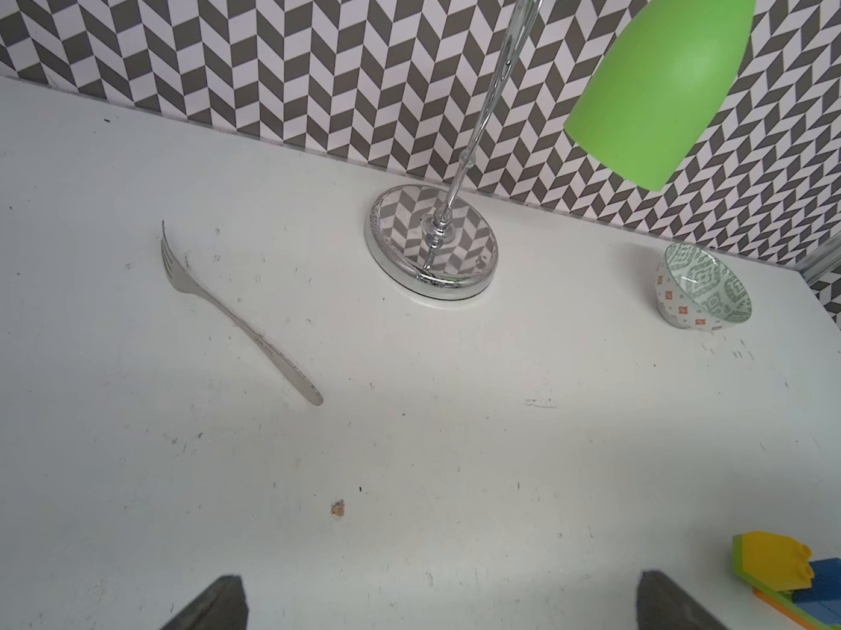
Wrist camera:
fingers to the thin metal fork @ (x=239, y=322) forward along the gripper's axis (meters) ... 0.229
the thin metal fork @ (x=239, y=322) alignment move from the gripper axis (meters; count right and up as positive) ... -0.137, -0.038
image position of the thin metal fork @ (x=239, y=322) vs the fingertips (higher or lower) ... higher
